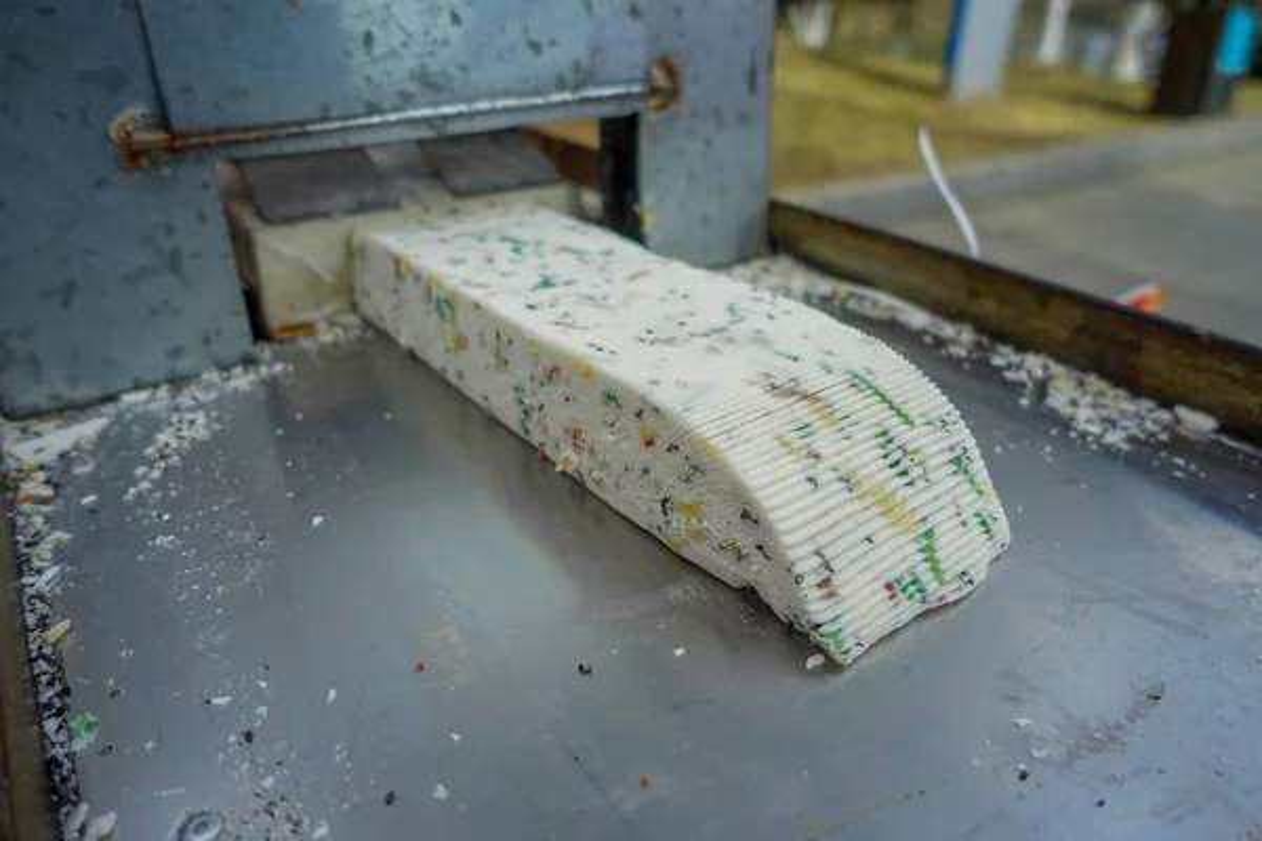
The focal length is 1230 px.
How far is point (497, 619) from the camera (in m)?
0.396
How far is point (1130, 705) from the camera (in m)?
0.368
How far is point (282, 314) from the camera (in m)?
0.560
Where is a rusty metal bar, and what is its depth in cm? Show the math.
Position in the image: (165, 141)
Opposite edges: (123, 146), (648, 91)
Apparent size = √((648 − 123)² + (146 − 91)²) = 528 px
Actual size ≈ 20.9 cm
Depth = focal length × actual size ÷ apparent size = 1230 × 20.9 ÷ 528 = 48.7 cm
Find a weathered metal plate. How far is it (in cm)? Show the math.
Position in the image: (489, 162)
Opposite edges: (425, 156), (556, 171)
Apparent size = √((556 − 425)² + (171 − 156)²) = 132 px
Actual size ≈ 6.7 cm
Depth = focal length × actual size ÷ apparent size = 1230 × 6.7 ÷ 132 = 62.4 cm
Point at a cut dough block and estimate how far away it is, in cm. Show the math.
Position in the image: (701, 411)
Opposite edges: (367, 234), (985, 568)
Apparent size = √((985 − 367)² + (568 − 234)²) = 702 px
Actual size ≈ 23.7 cm
Depth = focal length × actual size ÷ apparent size = 1230 × 23.7 ÷ 702 = 41.5 cm
